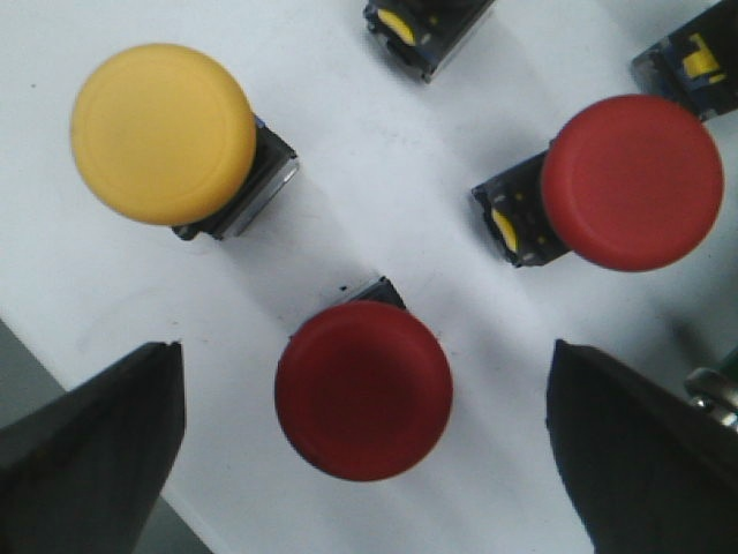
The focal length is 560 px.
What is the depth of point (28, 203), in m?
0.191
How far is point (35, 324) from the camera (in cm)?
19.1
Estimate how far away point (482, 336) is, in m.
0.195
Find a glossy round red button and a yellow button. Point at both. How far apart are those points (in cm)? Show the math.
Glossy round red button: at (364, 389), depth ≈ 12.0 cm
Yellow button: at (165, 127), depth ≈ 11.8 cm
Difference in the image plane ≈ 6.9 cm
Depth difference = 12.0 - 11.8 = 0.2 cm
Straight-line distance = √(difference in the image plane² + depth difference²) = √(6.9² + 0.2²) = 6.9 cm
